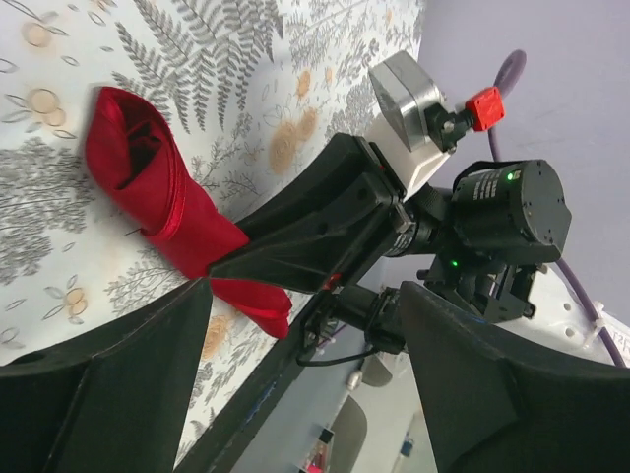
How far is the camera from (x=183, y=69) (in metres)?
0.211

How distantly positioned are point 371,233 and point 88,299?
0.550 ft

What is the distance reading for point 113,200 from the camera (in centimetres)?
18.7

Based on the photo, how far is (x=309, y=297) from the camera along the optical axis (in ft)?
1.657

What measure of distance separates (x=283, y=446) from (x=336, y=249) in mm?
520

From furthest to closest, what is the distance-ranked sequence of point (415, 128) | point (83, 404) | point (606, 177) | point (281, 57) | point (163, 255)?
point (606, 177), point (281, 57), point (163, 255), point (415, 128), point (83, 404)

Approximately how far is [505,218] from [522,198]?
17 millimetres

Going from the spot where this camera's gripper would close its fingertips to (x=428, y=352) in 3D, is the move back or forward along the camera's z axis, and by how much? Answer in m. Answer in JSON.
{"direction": "back", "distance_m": 0.037}

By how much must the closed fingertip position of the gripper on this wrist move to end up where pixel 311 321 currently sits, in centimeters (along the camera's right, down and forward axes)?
(0.7, 9.5, 38.5)

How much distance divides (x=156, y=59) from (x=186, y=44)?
0.073ft

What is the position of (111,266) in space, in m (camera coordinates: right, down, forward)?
(-0.108, 0.015, 0.212)

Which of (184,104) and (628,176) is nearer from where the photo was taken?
(184,104)

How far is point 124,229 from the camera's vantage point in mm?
211

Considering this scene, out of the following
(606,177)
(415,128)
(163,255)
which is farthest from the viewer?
(606,177)

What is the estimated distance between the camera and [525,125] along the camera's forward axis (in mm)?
590

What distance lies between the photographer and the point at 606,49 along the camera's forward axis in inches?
19.58

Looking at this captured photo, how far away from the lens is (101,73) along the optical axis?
172 millimetres

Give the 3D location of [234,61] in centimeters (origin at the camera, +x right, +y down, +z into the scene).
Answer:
(-4.6, -11.3, 24.3)

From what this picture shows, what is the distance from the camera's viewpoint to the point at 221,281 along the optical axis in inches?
10.74

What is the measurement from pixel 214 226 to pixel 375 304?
0.376 m

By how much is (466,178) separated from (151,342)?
24.9cm

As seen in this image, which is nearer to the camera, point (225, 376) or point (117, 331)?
point (117, 331)

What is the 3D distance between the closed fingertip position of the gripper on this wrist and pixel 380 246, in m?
0.114

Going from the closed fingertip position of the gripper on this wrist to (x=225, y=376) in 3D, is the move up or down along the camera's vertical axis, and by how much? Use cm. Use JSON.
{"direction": "down", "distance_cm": 11.4}

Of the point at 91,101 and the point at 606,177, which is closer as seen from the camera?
the point at 91,101

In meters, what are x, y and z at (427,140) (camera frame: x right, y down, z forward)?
(0.070, -0.057, 0.222)

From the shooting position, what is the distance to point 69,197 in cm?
17.7
